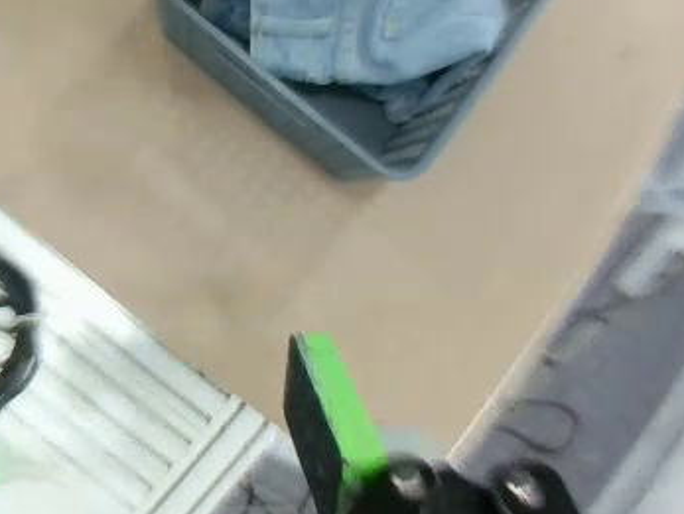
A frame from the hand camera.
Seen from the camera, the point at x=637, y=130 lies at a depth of 634 millimetres.
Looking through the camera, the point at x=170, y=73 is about 538 millimetres away.
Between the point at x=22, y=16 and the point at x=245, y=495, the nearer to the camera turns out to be the point at x=22, y=16.
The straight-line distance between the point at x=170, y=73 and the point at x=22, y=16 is 133 millimetres.
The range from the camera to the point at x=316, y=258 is 565 millimetres.
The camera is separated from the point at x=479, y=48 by 486 millimetres.
